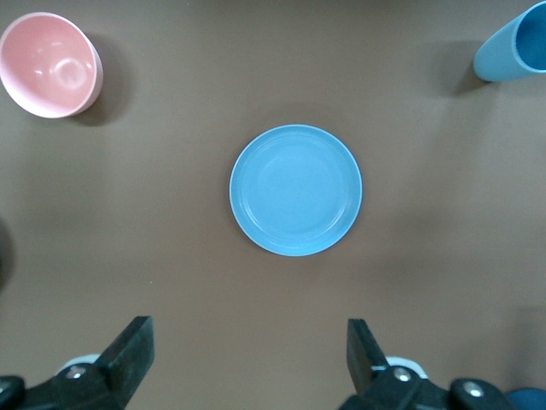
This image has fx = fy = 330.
[request] sideways and vertical correction to aim the gripper at the blue plate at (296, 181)?
[reply] Slide 1.8 inches to the right and 2.3 inches up.
[request] Moving forward 9 inches along where it's aimed, does the hand stay short of the blue plate?
[reply] yes
